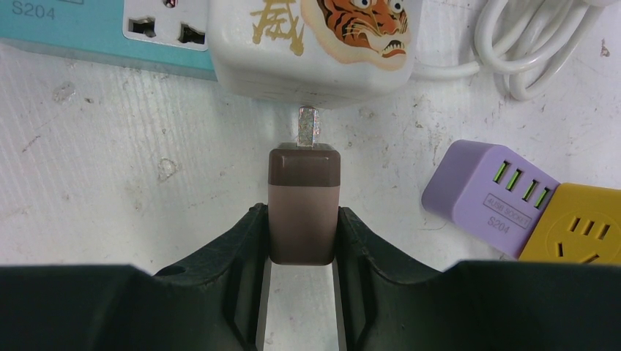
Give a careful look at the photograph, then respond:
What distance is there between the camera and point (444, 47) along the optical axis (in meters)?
0.180

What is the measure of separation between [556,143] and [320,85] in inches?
7.62

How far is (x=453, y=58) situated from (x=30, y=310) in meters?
0.204

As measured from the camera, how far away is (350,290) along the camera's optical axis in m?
0.100

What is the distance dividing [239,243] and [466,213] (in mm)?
124

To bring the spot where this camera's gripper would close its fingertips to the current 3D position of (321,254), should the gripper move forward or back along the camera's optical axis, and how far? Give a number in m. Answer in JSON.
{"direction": "back", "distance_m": 0.028}

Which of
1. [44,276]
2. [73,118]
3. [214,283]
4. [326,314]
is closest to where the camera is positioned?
[44,276]

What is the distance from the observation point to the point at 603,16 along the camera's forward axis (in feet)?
0.635

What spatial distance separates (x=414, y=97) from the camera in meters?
0.182

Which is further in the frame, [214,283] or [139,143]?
[139,143]

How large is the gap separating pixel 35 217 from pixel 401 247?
20.0cm

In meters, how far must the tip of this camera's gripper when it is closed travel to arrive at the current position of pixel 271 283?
0.061

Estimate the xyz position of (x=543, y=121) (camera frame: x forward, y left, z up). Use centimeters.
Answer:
(19.8, -14.8, 3.4)

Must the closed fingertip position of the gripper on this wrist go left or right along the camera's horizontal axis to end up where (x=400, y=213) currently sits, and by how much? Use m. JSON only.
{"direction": "right", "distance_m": 0.059}

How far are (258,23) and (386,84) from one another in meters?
0.037

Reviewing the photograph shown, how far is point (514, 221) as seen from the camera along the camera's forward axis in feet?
0.559

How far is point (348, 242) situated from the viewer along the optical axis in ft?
0.336

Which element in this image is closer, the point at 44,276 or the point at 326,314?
the point at 44,276

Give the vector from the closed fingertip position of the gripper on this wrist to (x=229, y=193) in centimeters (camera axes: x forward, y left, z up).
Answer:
(2.4, 4.0, 0.8)

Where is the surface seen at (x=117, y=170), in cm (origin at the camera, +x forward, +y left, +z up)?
(16.2, 9.8, 0.3)

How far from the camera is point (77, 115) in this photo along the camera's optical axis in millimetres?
155

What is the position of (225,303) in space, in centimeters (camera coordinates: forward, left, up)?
(7.0, 1.8, -2.9)

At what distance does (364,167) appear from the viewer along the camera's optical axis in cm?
18.3

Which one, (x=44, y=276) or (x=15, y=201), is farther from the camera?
(x=15, y=201)

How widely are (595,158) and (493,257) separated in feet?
0.310

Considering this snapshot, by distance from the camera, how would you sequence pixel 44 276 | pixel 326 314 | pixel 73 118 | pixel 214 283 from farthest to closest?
1. pixel 326 314
2. pixel 73 118
3. pixel 214 283
4. pixel 44 276

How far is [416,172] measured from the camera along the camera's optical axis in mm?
189
